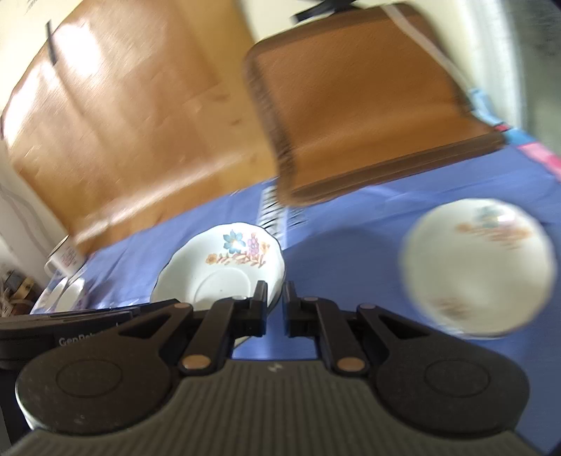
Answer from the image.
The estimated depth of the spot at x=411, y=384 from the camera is four centimetres.
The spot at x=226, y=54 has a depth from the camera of thirty-eight centimetres.
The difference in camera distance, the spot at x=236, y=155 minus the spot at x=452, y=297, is thirty-seven centimetres.
